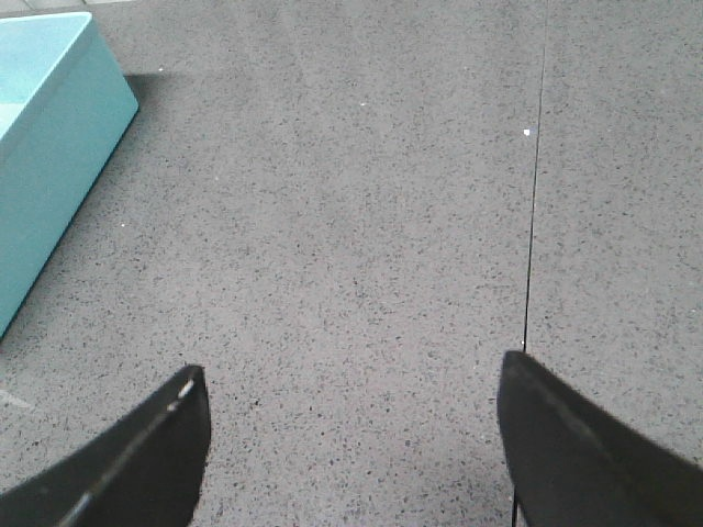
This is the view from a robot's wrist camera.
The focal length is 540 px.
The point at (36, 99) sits 0.438 m from the camera.
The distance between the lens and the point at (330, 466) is 0.325 m.
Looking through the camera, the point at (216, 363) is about 0.381 m away.
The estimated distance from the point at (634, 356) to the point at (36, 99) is 0.472 m.
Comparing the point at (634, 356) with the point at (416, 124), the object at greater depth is the point at (416, 124).
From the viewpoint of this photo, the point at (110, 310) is 0.428 m away.
